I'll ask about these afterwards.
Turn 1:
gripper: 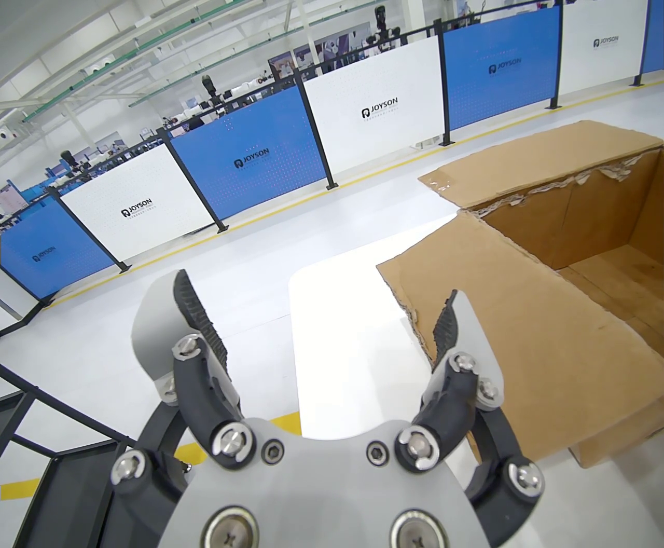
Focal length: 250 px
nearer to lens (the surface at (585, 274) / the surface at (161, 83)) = the surface at (585, 274)
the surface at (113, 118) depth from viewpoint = 5.89 meters
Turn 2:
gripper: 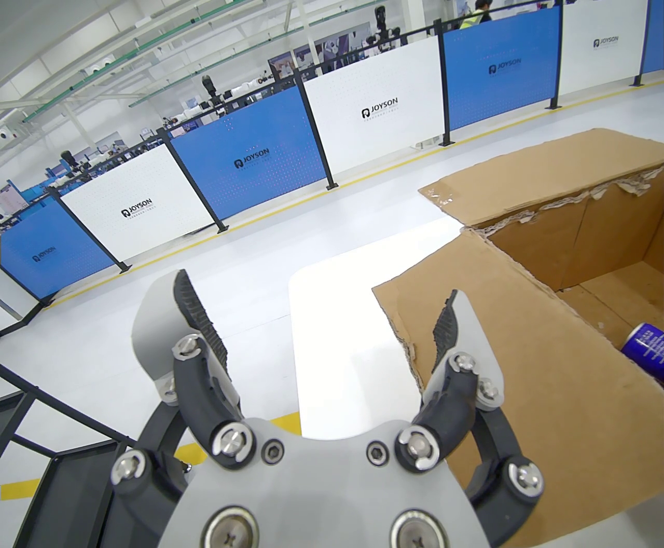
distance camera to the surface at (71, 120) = 4.89 meters
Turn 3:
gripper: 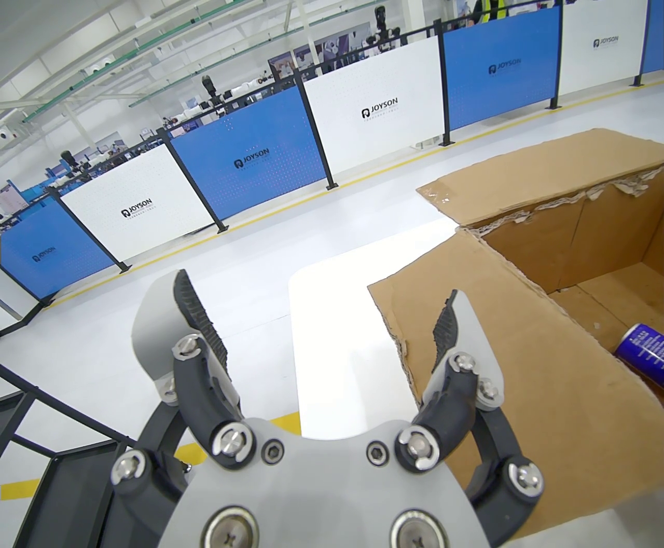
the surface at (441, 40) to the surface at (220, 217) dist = 2.93 meters
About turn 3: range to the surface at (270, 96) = 2.32 meters
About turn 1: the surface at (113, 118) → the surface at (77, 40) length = 2.04 meters
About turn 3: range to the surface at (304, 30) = 5.11 meters
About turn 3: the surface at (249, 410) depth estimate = 1.20 meters
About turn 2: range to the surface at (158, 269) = 2.71 meters
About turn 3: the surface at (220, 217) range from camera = 2.91 meters
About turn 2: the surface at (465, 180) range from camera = 0.32 meters
